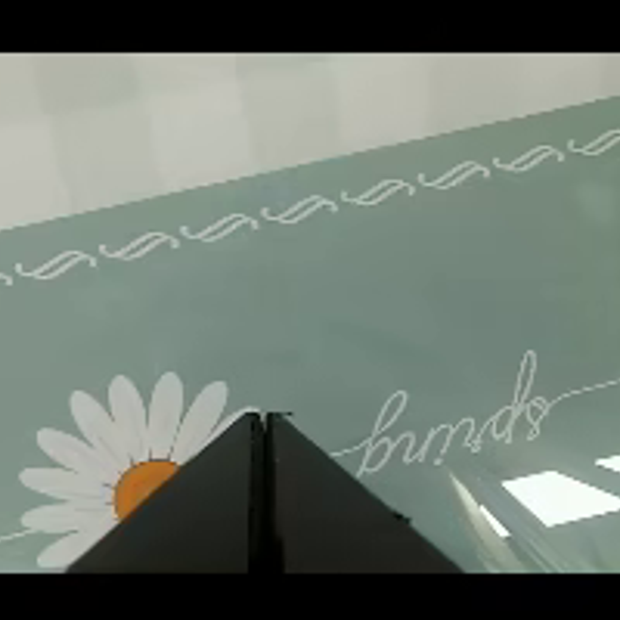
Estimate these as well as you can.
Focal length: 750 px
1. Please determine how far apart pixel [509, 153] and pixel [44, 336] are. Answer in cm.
21.5 centimeters.
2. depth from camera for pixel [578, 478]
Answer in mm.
370 millimeters.
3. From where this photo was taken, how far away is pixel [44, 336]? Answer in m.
0.307 meters.
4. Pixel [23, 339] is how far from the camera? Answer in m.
0.306 meters.
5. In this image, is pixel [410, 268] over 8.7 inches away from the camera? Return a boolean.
True
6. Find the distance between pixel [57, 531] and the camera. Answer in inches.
12.7 inches.
